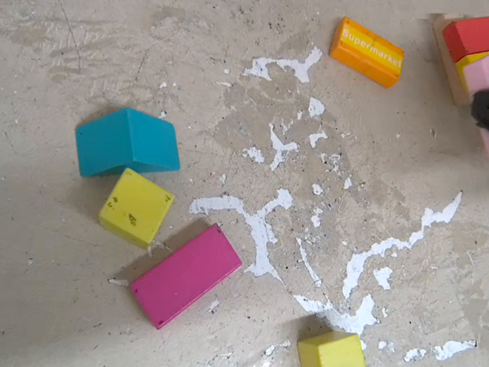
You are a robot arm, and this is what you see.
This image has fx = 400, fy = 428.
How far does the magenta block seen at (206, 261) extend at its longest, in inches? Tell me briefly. 2.3 inches or so.
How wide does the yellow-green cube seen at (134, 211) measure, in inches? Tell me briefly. Around 1.2 inches, I'd say.
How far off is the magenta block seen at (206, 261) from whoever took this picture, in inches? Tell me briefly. Roughly 9.4 inches from the viewpoint.
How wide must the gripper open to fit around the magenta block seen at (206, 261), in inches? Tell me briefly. 1.1 inches or so.
